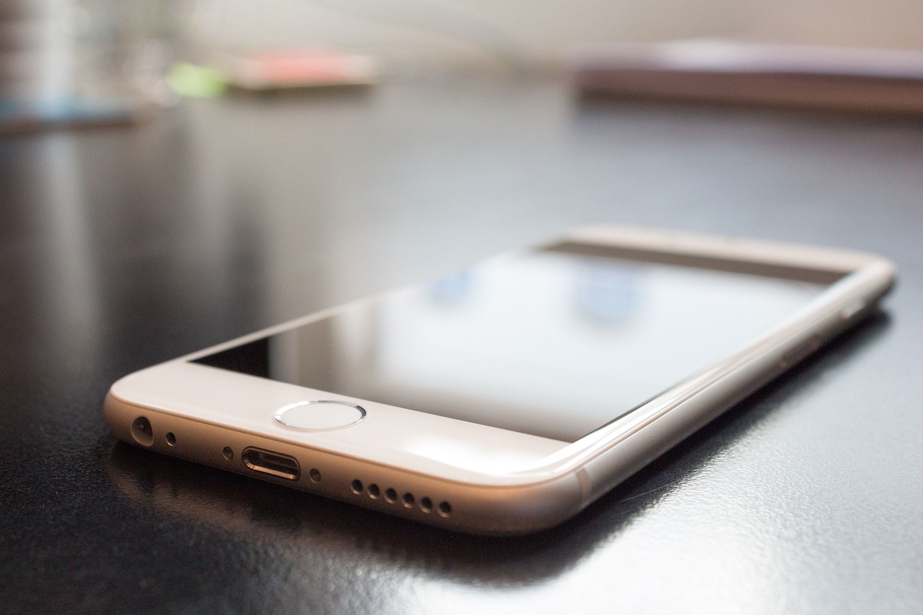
I'm curious how long the phone screen at <531, 337> is.
3.9 inches
How much length does the speaker grille have?
0.5 inches
Who's farther from the camera here, the speaker grille or the phone screen at <531, 337>?
the phone screen
